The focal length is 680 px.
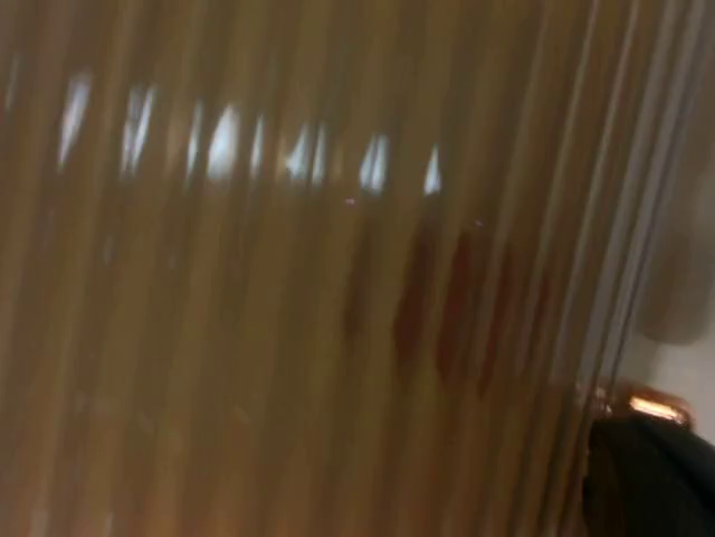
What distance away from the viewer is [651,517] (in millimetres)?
86

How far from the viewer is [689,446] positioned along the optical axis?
4.16 inches
